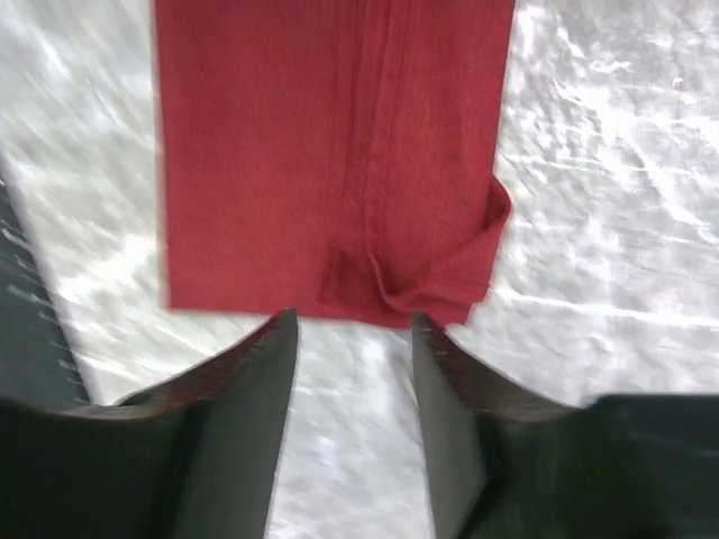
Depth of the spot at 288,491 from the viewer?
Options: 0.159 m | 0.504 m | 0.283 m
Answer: 0.283 m
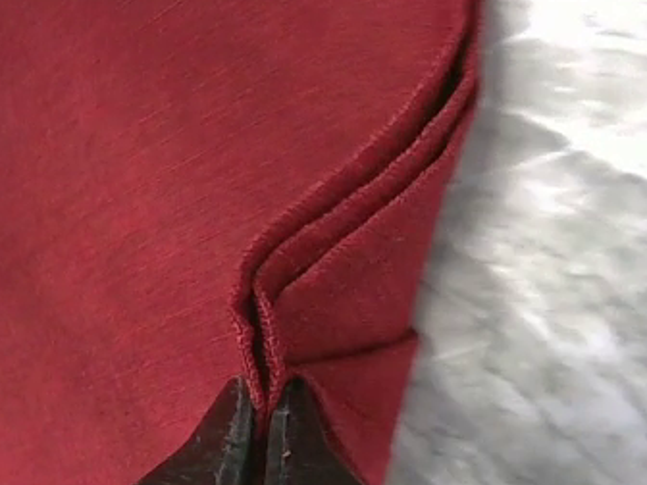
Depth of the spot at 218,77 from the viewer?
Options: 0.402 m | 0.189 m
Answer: 0.189 m
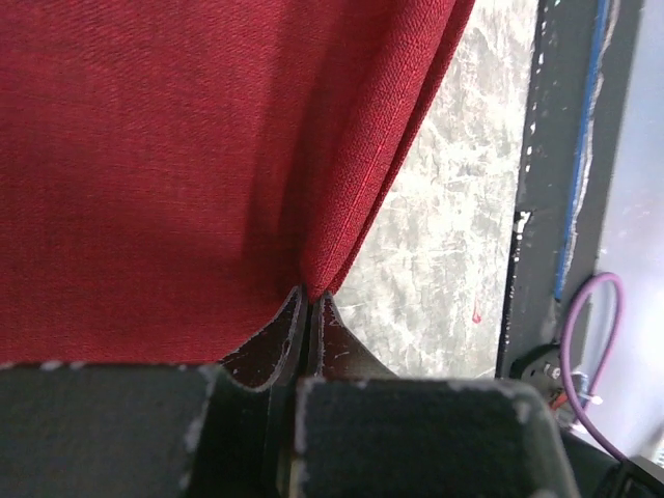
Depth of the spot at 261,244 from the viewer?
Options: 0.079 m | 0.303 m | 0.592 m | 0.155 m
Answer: 0.155 m
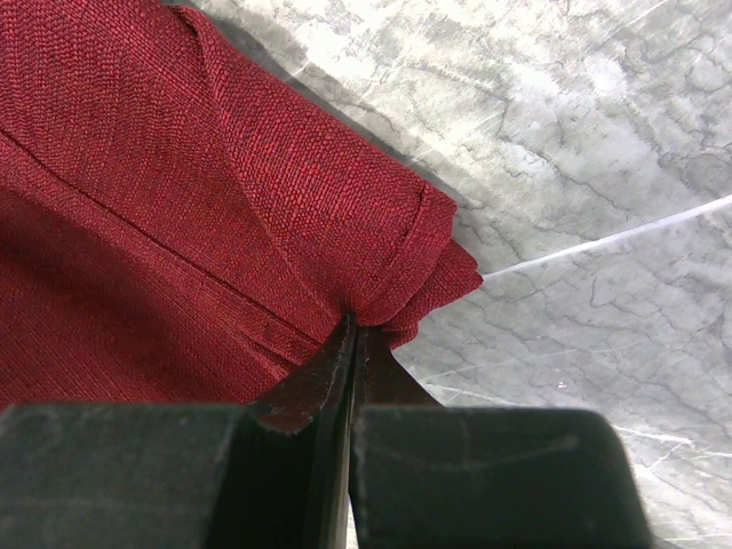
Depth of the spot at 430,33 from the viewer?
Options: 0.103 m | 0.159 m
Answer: 0.103 m
